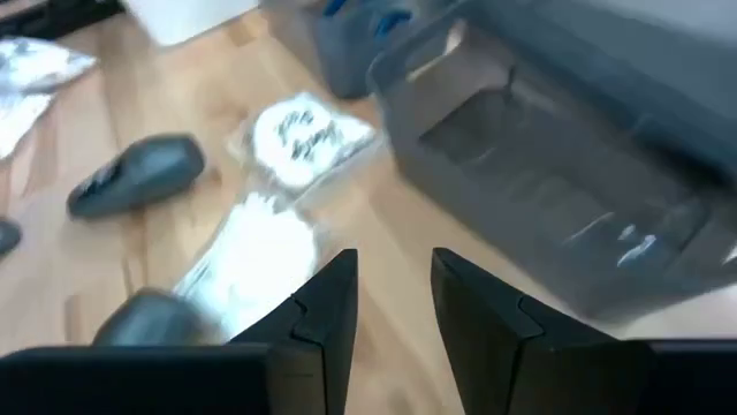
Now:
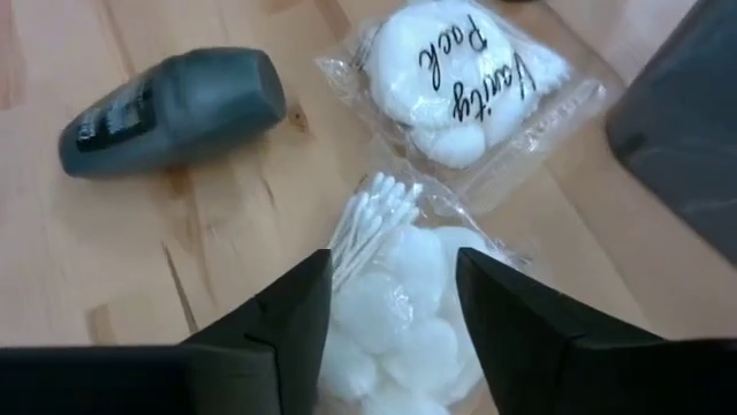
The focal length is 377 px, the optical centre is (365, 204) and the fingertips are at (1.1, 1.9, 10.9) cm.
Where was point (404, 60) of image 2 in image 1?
[267, 130]
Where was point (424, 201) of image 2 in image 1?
[275, 205]
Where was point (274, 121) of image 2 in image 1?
[195, 175]
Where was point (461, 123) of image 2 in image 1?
[297, 161]
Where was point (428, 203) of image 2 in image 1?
[278, 206]
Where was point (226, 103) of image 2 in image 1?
[164, 165]
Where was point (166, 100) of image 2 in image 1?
[129, 166]
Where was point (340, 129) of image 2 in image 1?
[238, 178]
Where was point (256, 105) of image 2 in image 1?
[181, 163]
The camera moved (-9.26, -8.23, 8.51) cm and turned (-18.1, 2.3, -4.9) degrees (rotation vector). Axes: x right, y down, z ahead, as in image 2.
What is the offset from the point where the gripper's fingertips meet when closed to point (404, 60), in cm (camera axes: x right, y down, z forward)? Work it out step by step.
Same point in image 1: (267, 130)
Lens distortion: small
With the camera's turn undone = (267, 130) rotated by (18.1, -2.3, 4.9) degrees = (250, -19)
Disparity in x = 250 − 404 = -154 px
Pixels from centre = 250 − 365 = -115 px
Depth = (focal length × move right − pixels from centre × move ahead) ÷ disparity = (377 × (-9.26) − (-115) × 8.51) ÷ (-154) = (-3491.02 − (-978.65)) ÷ (-154) = -2512.37 ÷ (-154) = 16.3 cm
Right of the camera = (x − centre x) × depth ÷ focal length = (404 − 365) × 16.3 ÷ 377 = 1.7 cm
Down from the camera = (y − centre y) × depth ÷ focal length = (60 − 204) × 16.3 ÷ 377 = -6.2 cm
Offset = (right, down, depth) − fingertips = (1.7, -6.2, 16.3) − (1.1, 1.9, 10.9) = (0.6, -8.1, 5.4) cm
If I closed now, would that point be between the fingertips? no
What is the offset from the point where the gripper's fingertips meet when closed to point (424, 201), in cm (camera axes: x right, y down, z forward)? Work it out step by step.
Same point in image 1: (275, 205)
Lens distortion: small
With the camera's turn undone = (275, 205) rotated by (18.1, -2.3, 4.9) degrees = (259, 72)
Disparity in x = 259 − 424 = -165 px
Pixels from centre = 259 − 365 = -106 px
Depth = (focal length × move right − pixels from centre × move ahead) ÷ disparity = (377 × (-9.26) − (-106) × 8.51) ÷ (-165) = (-3491.02 − (-902.06)) ÷ (-165) = -2588.96 ÷ (-165) = 15.7 cm
Right of the camera = (x − centre x) × depth ÷ focal length = (424 − 365) × 15.7 ÷ 377 = 2.5 cm
Down from the camera = (y − centre y) × depth ÷ focal length = (201 − 204) × 15.7 ÷ 377 = -0.1 cm
Offset = (right, down, depth) − fingertips = (2.5, -0.1, 15.7) − (1.1, 1.9, 10.9) = (1.4, -2.0, 4.8) cm
If I closed now, would that point be between the fingertips? no
